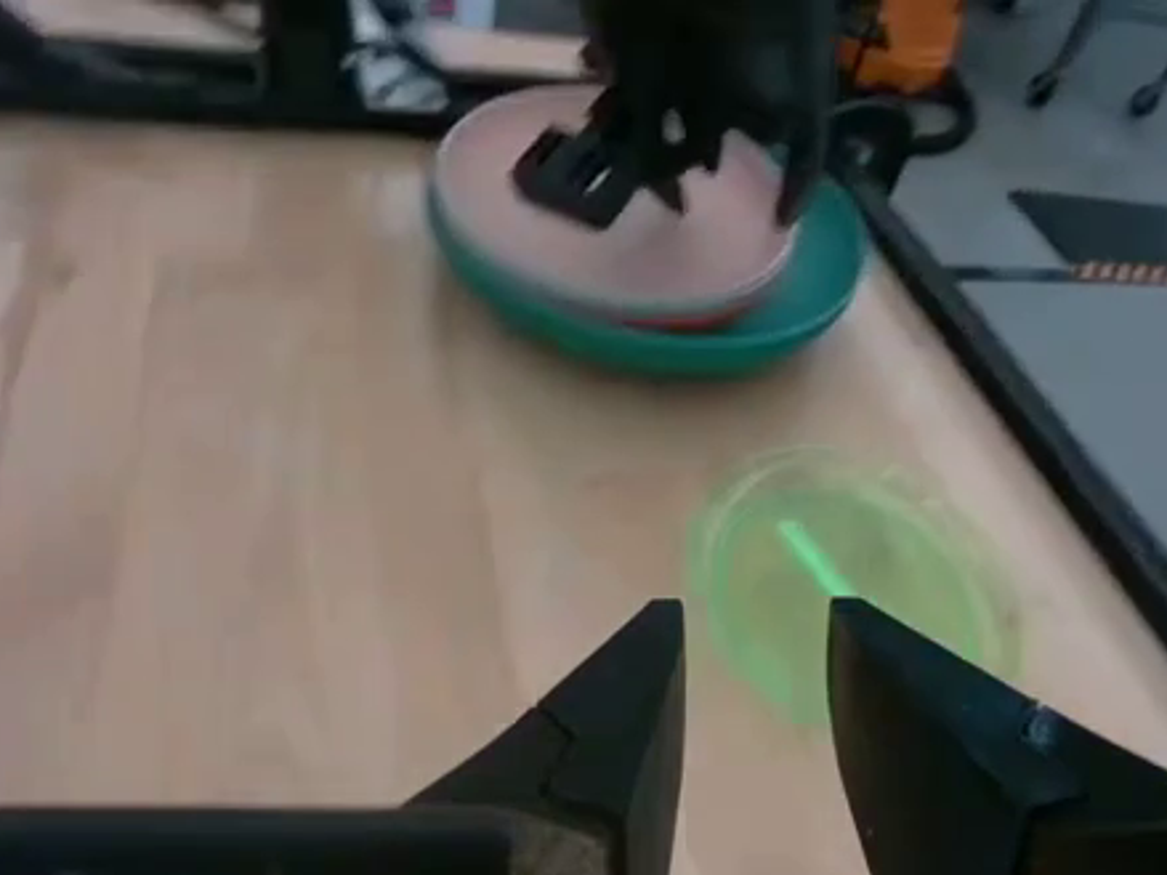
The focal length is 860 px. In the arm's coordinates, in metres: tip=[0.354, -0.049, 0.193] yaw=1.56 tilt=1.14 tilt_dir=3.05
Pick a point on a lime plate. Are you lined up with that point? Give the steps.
Lime plate: pixel (838, 573)
Spot straight below the gripper: below the image
Error right in the image ≈ 0.106 m
Error up in the image ≈ 0.184 m
Image right, in the arm's axes = (cos(yaw), sin(yaw)) = (cos(1.56), sin(1.56)) = (0.011, 1.000)
Image up, in the arm's axes = (-sin(yaw), cos(yaw)) = (-1.000, 0.011)
Move = error right × image right + error up × image up = 0.106 × (0.011, 1.000) + 0.184 × (-1.000, 0.011) = (-0.183, 0.108) m
Goal = tip + move = (0.354, -0.049) + (-0.183, 0.108) = (0.171, 0.059) m
Distance to move = √((-0.183)² + 0.108²) = 0.212 m
Lined up (within 0.02 m)? 0.212 ≥ 0.02, so no
